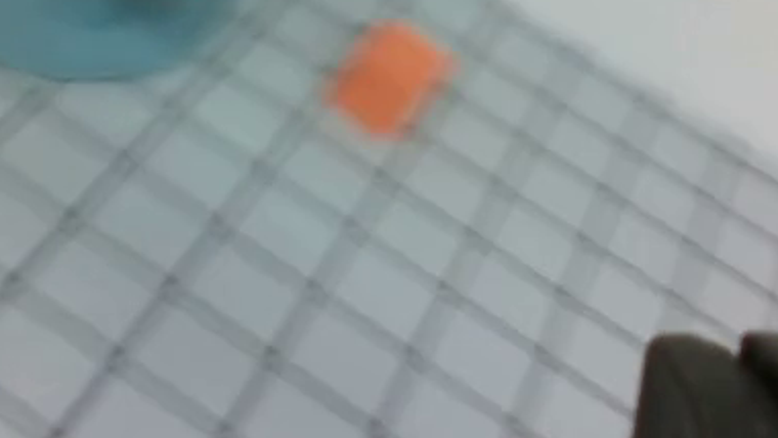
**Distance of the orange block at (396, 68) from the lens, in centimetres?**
Looks like 53.6cm.

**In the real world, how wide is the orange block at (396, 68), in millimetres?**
The orange block at (396, 68): about 39mm.

